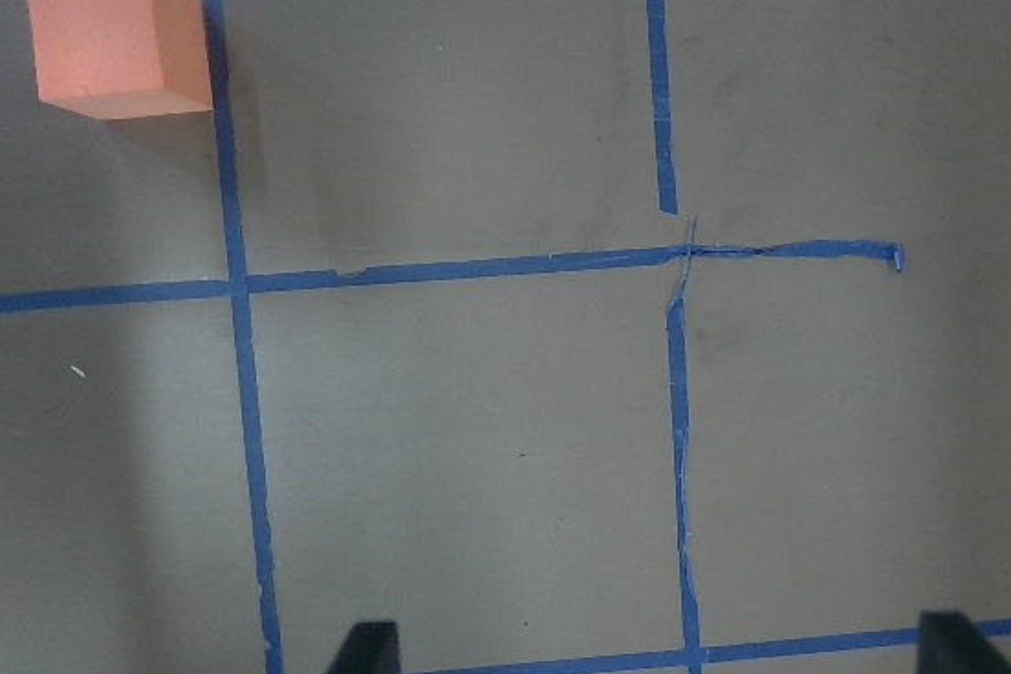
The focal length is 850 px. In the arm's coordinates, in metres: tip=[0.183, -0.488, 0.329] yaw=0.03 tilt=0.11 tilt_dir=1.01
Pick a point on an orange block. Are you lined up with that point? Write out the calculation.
Orange block: pixel (119, 54)
Where the gripper would land: (581, 423)
Offset right in the image ≈ -0.219 m
Offset up in the image ≈ 0.194 m
Image right, in the arm's axes = (cos(yaw), sin(yaw)) = (cos(0.03), sin(0.03)) = (1.000, 0.030)
Image up, in the arm's axes = (-sin(yaw), cos(yaw)) = (-0.030, 1.000)
Move = offset right × image right + offset up × image up = -0.219 × (1.000, 0.030) + 0.194 × (-0.030, 1.000) = (-0.225, 0.187) m
Target = tip + move = (0.183, -0.488) + (-0.225, 0.187) = (-0.042, -0.301) m
Distance to move = √((-0.225)² + 0.187²) = 0.293 m
Lined up (within 0.02 m)? 0.293 ≥ 0.02, so no
